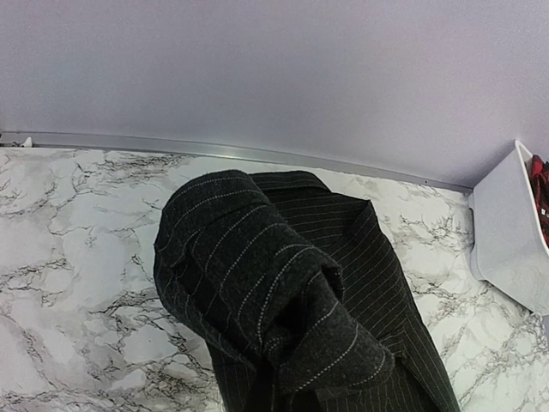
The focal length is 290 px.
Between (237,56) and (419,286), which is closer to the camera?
(237,56)

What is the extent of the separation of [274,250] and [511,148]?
618mm

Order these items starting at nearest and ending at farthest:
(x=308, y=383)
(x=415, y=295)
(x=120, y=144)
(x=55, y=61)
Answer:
(x=308, y=383) → (x=55, y=61) → (x=120, y=144) → (x=415, y=295)

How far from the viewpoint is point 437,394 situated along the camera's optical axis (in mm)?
285

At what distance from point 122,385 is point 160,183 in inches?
9.57

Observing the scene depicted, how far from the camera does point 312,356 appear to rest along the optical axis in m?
0.07

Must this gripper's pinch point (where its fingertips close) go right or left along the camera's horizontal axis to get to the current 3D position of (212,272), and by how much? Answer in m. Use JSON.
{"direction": "left", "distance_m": 0.027}

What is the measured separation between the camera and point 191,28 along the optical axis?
0.25 meters

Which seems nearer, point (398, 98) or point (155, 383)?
point (155, 383)

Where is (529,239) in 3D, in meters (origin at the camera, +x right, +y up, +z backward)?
(0.386, -0.042, -0.330)

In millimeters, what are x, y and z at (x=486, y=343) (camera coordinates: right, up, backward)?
(374, -238, -393)

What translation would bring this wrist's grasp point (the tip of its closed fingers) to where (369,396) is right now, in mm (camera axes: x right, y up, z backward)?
(106, -167, -195)

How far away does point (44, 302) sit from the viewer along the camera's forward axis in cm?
23.3

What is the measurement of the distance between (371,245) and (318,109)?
0.19 meters

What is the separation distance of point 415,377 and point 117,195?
0.44 meters

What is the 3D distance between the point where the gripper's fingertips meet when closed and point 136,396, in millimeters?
239

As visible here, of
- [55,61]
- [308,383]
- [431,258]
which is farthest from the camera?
[431,258]

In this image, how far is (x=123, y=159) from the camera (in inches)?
13.44

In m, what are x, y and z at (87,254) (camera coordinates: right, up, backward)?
(-0.216, -0.048, -0.275)

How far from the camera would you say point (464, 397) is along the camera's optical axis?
0.33 meters

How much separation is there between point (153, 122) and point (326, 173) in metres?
0.27

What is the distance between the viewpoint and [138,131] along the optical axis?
0.37m

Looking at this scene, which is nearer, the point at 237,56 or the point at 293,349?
the point at 293,349

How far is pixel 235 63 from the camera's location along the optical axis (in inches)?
11.53

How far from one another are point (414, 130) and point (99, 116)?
18.50 inches

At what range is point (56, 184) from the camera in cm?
29.4

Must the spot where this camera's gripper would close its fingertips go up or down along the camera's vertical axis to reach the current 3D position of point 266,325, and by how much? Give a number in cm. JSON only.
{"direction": "up", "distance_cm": 1.8}
